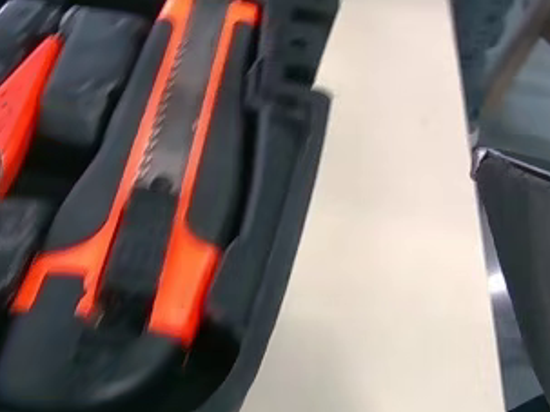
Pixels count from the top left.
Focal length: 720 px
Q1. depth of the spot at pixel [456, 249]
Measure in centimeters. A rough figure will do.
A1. approx. 18 centimeters

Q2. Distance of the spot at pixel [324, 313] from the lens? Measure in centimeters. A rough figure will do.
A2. approx. 17 centimeters

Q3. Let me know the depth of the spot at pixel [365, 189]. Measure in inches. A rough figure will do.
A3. approx. 8 inches

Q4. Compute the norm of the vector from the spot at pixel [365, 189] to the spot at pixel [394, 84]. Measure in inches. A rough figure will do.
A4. approx. 2 inches

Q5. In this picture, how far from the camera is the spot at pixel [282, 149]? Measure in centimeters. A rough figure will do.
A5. approx. 18 centimeters

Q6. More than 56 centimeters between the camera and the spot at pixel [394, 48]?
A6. no

